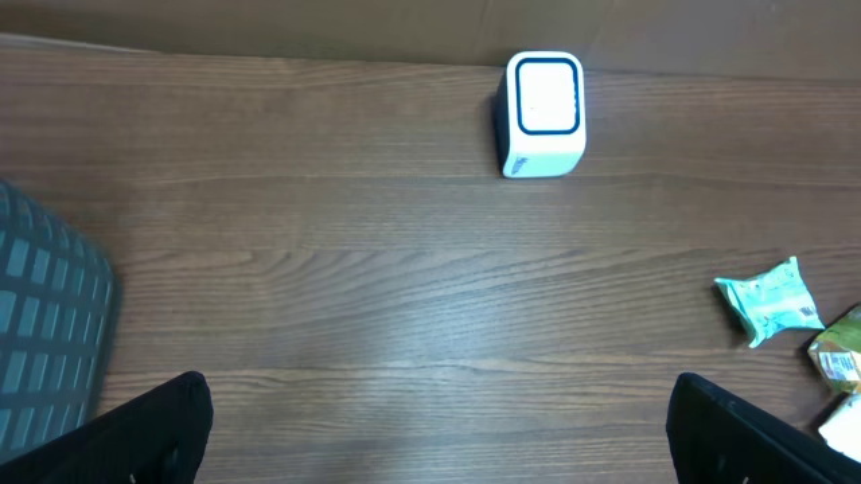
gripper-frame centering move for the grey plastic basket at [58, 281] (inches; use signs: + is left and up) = [+11, -4]
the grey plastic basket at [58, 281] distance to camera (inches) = 13
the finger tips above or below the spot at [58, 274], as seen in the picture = below
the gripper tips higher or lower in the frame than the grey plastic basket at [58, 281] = lower
